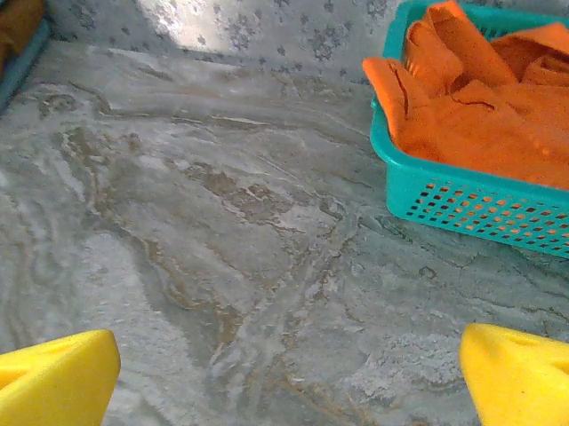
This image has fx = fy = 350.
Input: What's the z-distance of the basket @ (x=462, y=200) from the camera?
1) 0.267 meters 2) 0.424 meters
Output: 1
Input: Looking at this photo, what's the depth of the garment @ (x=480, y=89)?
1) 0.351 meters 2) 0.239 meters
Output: 1
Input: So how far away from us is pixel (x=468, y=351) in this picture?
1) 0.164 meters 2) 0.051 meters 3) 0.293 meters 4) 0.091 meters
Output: 4
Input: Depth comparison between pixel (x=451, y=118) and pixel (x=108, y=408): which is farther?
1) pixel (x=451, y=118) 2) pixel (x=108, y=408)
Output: 1
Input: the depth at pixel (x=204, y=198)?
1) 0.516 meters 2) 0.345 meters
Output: 2
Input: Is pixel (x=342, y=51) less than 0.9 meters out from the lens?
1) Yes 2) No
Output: 1
